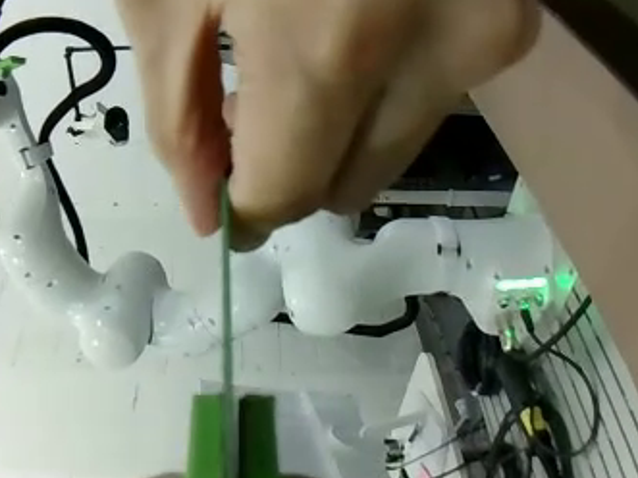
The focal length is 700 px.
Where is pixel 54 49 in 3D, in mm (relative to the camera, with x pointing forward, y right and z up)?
(3090, -1263, 933)

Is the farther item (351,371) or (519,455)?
(351,371)

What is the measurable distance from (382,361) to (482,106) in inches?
100.00

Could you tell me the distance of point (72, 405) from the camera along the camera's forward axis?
2.838 meters

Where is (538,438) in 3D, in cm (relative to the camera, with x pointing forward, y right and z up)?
(92.4, 31.8, -27.9)

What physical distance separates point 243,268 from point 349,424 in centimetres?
54.3

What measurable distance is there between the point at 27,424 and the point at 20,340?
0.511 meters

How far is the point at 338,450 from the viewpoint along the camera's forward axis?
4.105 feet

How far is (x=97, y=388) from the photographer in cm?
293.3

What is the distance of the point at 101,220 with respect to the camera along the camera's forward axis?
3.755 meters

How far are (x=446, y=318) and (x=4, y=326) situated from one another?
2.482 metres

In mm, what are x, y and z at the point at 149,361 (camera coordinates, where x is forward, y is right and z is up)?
(3110, -783, -573)

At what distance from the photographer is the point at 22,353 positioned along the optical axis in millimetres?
2999

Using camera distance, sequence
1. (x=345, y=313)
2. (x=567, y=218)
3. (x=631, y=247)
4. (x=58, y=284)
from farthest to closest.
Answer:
1. (x=58, y=284)
2. (x=345, y=313)
3. (x=567, y=218)
4. (x=631, y=247)

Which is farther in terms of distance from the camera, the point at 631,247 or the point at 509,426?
the point at 509,426

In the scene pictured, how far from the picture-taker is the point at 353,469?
3.931 ft

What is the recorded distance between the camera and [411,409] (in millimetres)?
1439

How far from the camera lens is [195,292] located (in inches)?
40.73

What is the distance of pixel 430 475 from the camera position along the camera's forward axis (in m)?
1.291

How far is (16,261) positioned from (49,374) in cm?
221.0

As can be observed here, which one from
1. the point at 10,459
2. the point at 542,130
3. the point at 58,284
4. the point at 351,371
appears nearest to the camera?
the point at 542,130

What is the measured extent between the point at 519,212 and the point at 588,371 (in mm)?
273

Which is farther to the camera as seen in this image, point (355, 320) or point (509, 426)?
point (509, 426)
